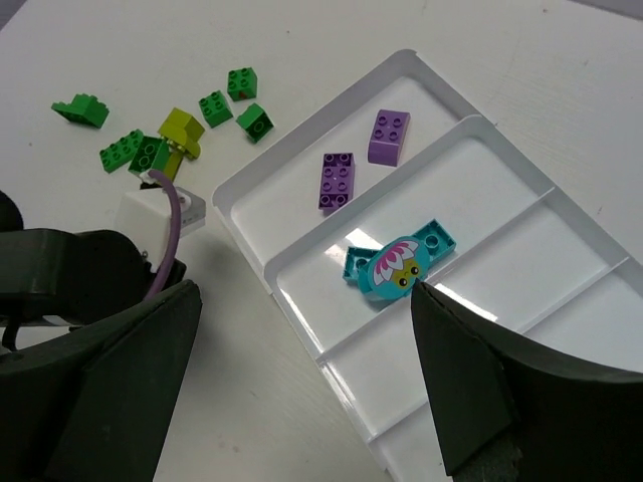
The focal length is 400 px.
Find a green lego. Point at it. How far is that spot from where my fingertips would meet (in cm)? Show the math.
Where the fingertips would meet: pixel (305, 290), depth ≈ 14.9 cm
Green lego: pixel (253, 121), depth ≈ 44.7 cm
Ahead = object depth − fingertip depth = 44.7 − 14.9 = 29.8 cm
Right of the fingertips ≈ -7.1 cm
Down from the fingertips ≈ -16.0 cm
Distance = √(ahead² + right² + down²) = √(29.8² + (-7.1)² + (-16.0)²) = 34.6 cm
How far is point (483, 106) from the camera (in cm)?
41.8
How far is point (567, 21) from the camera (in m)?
0.423
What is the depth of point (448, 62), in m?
0.443
